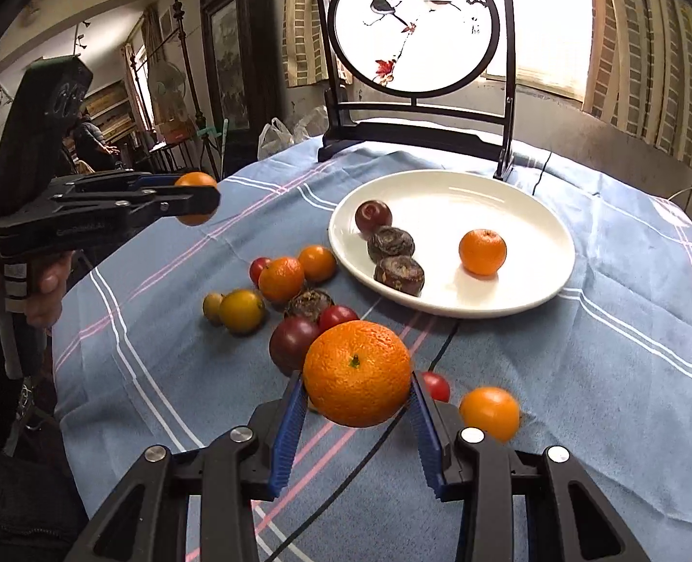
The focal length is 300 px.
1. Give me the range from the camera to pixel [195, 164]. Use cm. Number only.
250
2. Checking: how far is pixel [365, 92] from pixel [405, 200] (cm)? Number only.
115
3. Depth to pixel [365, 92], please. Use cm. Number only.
120
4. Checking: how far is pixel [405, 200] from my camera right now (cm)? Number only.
37
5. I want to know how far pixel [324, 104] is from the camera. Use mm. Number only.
1369
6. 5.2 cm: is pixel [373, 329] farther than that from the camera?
yes
